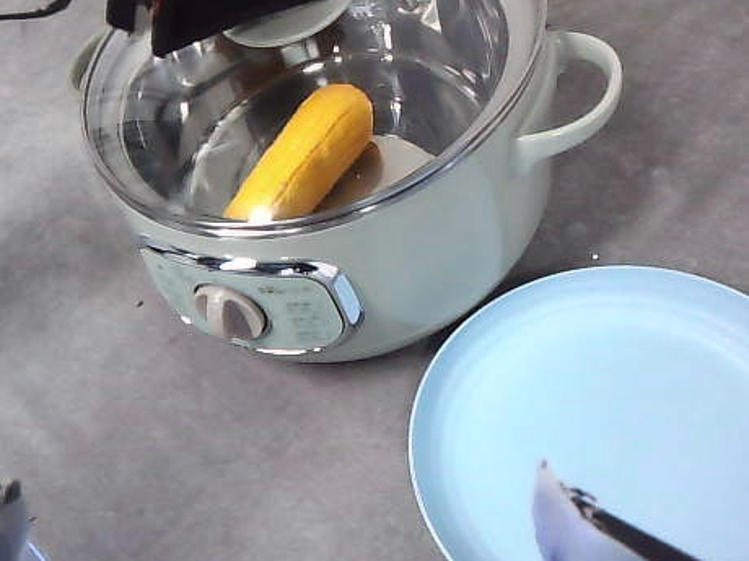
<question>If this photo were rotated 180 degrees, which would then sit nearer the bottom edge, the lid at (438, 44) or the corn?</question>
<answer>The lid.</answer>
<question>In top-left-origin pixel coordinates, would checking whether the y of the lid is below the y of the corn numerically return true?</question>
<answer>Yes.</answer>
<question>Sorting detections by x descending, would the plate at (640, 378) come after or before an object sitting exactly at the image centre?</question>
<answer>Before.</answer>
